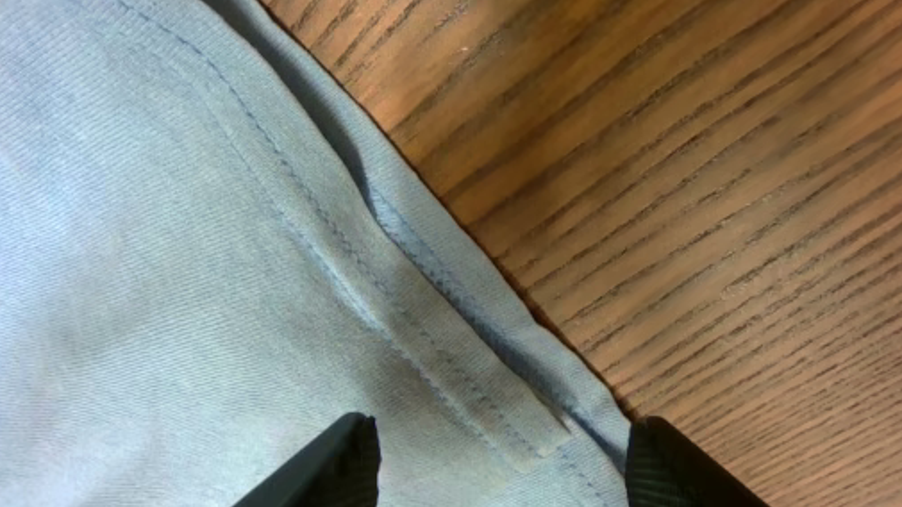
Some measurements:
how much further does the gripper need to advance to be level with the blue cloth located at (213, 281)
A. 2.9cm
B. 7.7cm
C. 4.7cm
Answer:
C
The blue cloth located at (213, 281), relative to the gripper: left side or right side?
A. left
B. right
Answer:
A
